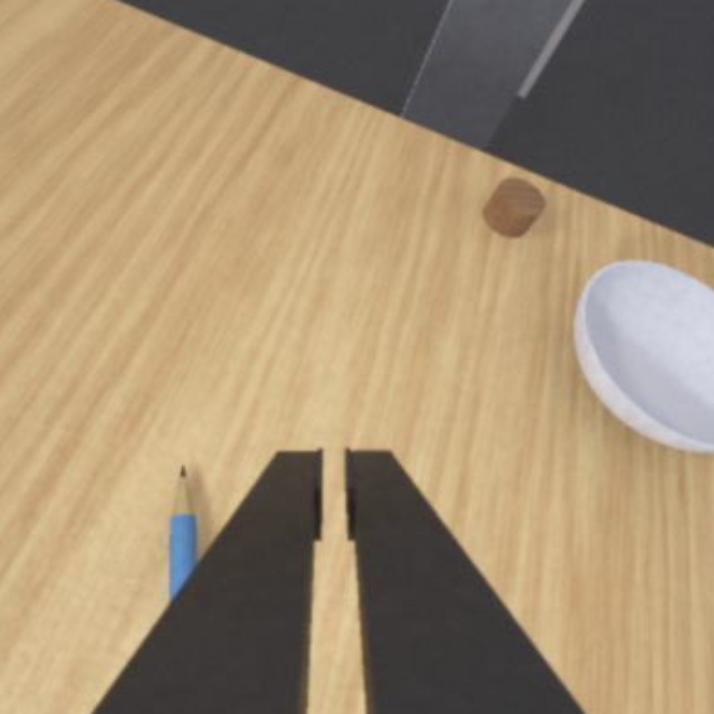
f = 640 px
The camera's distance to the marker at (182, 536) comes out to 0.328 m.
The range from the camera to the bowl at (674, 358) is 0.515 m.
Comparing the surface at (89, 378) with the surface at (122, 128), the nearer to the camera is the surface at (89, 378).
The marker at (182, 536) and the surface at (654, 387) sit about 0.361 m from each other.
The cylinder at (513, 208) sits 0.516 m from the camera.
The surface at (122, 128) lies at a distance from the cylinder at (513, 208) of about 0.315 m.
